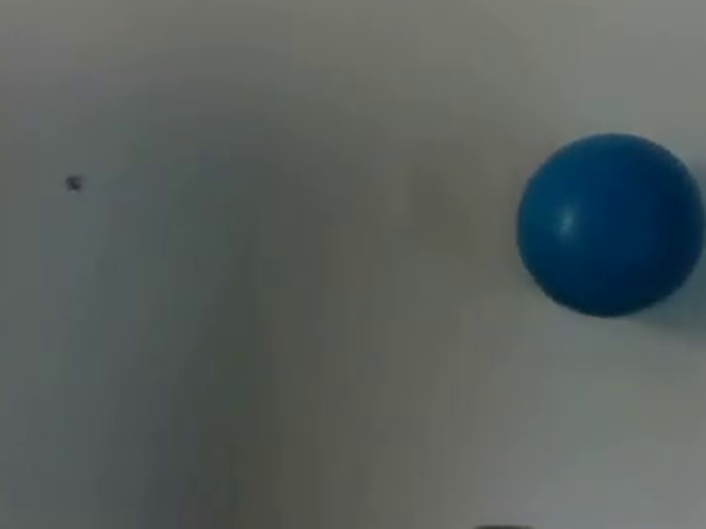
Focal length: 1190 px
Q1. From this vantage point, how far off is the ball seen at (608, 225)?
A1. It's about 0.265 meters away.

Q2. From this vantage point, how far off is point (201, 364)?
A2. It's about 0.310 meters away.

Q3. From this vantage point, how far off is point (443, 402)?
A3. It's about 0.304 meters away.

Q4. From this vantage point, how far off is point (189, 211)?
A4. It's about 0.314 meters away.

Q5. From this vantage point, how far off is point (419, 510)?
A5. It's about 0.302 meters away.

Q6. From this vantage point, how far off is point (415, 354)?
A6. It's about 0.306 meters away.

